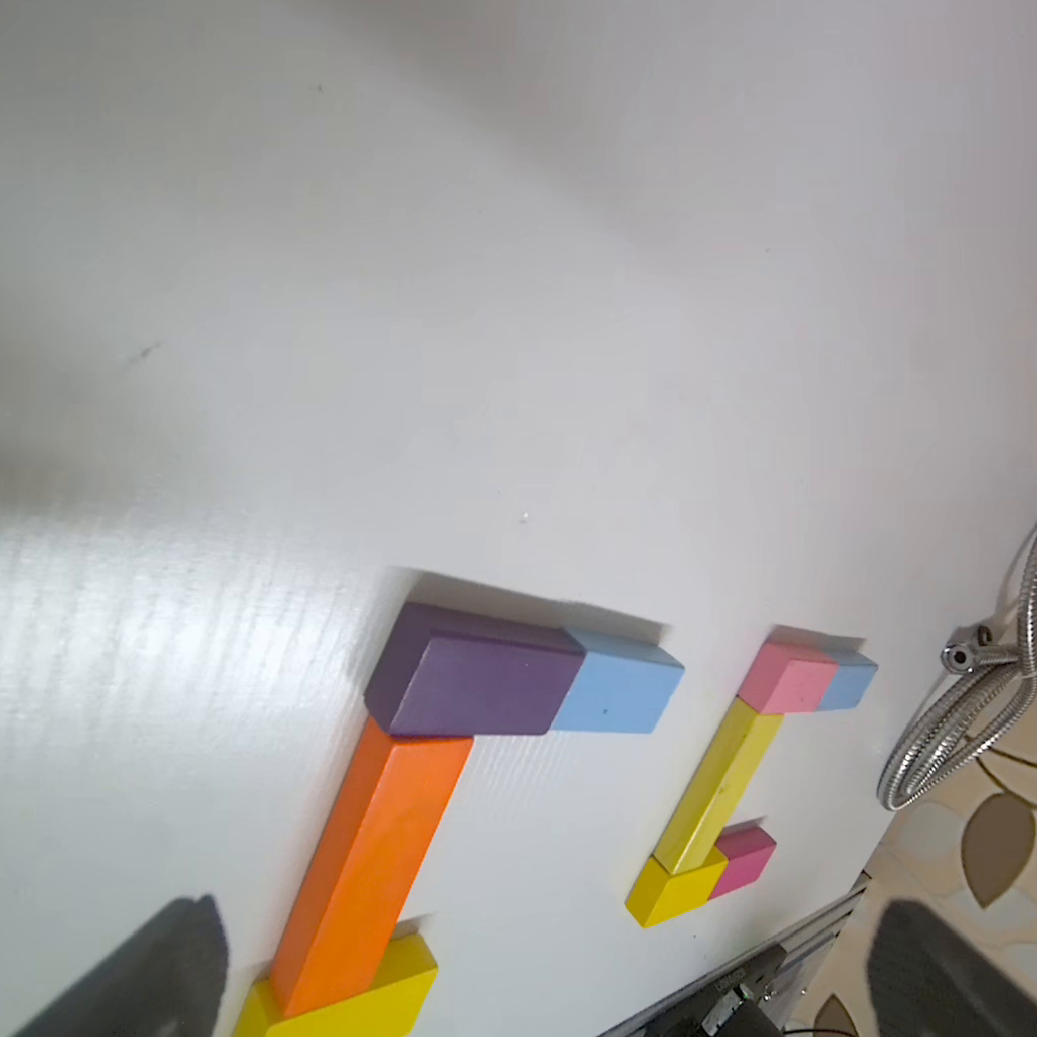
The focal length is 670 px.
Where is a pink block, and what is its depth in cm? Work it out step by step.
Pixel: (788, 679)
Opposite edges: (771, 713), (805, 646)
Apparent span = √((805 − 771)² + (713 − 646)²) = 75 px
Real span ≈ 3.3 cm
Depth = focal length × real span / apparent span = 670 × 3.3 / 75 = 29.5 cm
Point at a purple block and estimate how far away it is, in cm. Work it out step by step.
Pixel: (466, 675)
Opposite edges: (463, 735), (485, 617)
Apparent span = √((485 − 463)² + (735 − 617)²) = 120 px
Real span ≈ 3.2 cm
Depth = focal length × real span / apparent span = 670 × 3.2 / 120 = 17.9 cm
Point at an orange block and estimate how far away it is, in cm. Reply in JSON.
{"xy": [400, 780], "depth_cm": 17.9}
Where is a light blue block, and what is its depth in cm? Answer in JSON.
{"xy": [627, 675], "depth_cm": 22.5}
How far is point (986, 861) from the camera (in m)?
0.675
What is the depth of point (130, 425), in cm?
11.8
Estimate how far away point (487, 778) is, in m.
0.226
